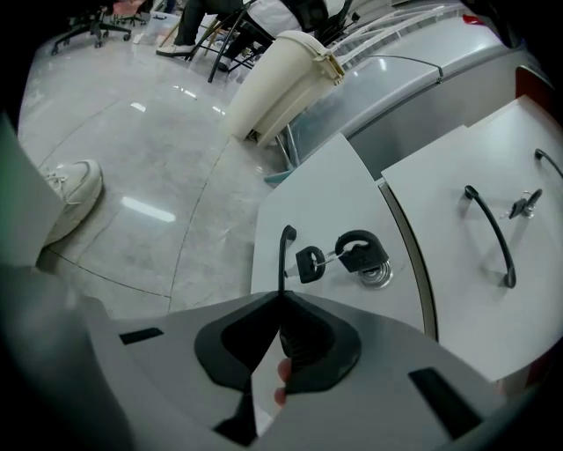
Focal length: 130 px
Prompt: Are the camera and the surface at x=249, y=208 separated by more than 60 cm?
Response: No.

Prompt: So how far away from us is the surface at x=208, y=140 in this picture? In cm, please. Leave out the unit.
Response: 33.9

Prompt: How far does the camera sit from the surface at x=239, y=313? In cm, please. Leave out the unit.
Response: 6.6

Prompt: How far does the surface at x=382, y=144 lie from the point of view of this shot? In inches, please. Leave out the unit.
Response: 14.2

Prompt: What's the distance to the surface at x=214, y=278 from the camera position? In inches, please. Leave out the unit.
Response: 8.9

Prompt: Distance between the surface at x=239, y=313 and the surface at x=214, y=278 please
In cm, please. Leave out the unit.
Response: 19.6

